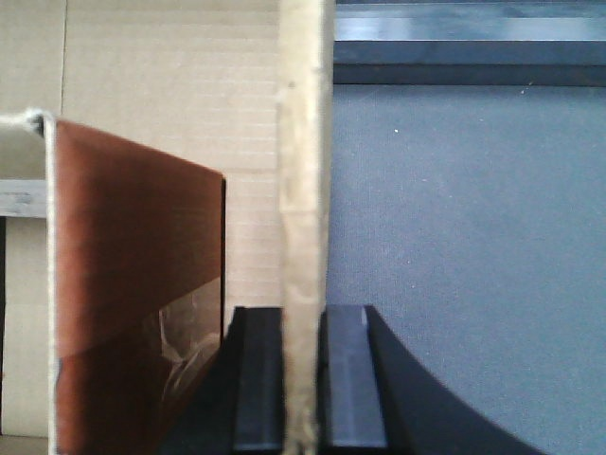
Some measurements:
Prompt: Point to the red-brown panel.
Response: <133, 266>

